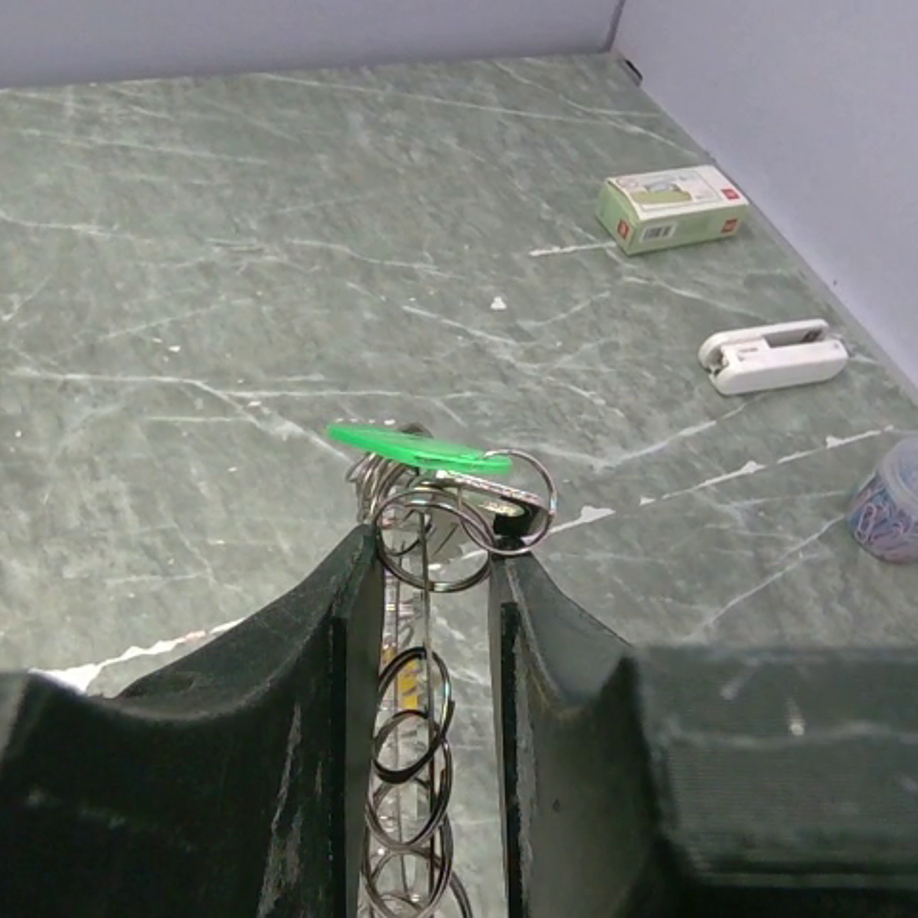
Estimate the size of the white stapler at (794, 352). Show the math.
True size ~ 10.0 cm
Endpoints: (706, 367), (842, 345)
Size in the image = sqrt((842 - 706)**2 + (367 - 345)**2) = 138 px
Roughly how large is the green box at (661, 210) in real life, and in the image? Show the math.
True size ~ 11.9 cm
Endpoints: (599, 219), (745, 198)
Size in the image = sqrt((745 - 599)**2 + (219 - 198)**2) = 148 px
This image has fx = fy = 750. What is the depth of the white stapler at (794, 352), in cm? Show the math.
Distance from the camera = focal length * true size / size in the image = 750 * 10.0 / 138 = 54.3 cm
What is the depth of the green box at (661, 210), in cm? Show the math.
Distance from the camera = focal length * true size / size in the image = 750 * 11.9 / 148 = 60.3 cm
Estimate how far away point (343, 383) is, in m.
0.479
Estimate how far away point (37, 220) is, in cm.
51.9
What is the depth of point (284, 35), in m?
0.674
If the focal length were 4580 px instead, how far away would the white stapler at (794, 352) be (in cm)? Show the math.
Distance from the camera = focal length * true size / size in the image = 4580 * 10.0 / 138 = 331.9 cm
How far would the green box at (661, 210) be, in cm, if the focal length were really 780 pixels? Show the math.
Distance from the camera = focal length * true size / size in the image = 780 * 11.9 / 148 = 62.7 cm
